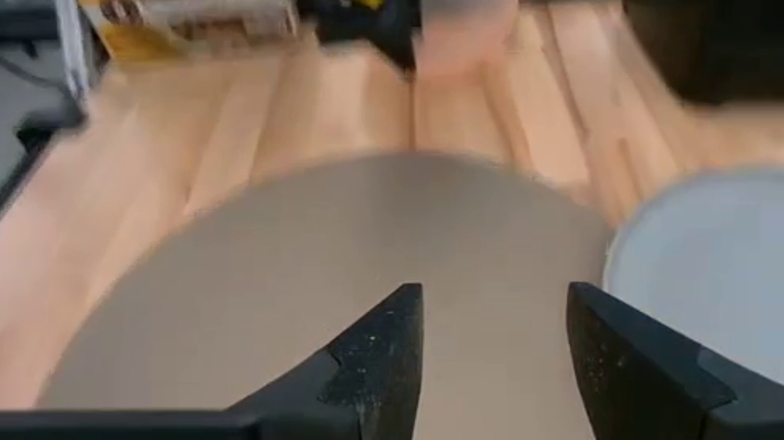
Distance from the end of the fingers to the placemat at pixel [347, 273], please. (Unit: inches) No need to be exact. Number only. 10
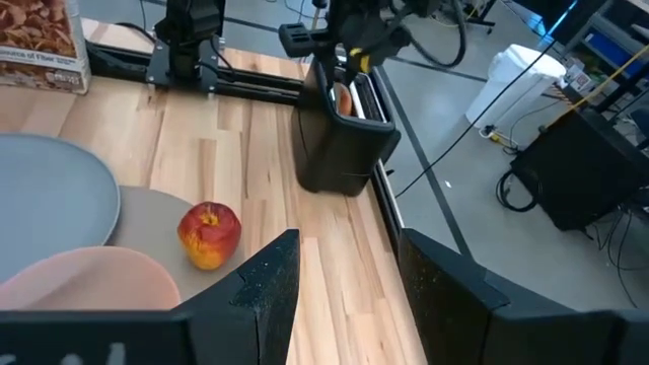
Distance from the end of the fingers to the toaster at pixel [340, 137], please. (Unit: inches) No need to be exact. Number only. 15
